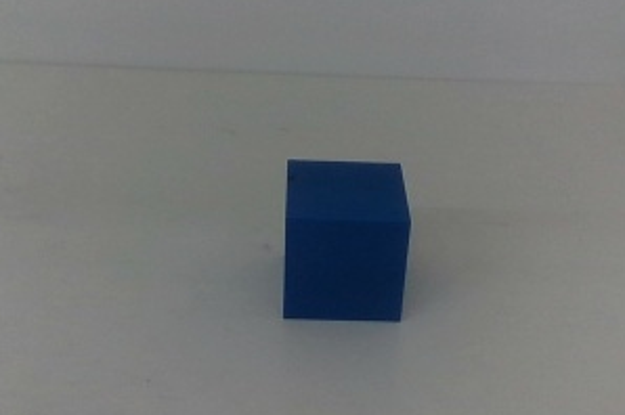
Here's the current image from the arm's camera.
The estimated depth of the blue cube from the camera is 14.8 in.
For the blue cube, the width is 1.9 in.
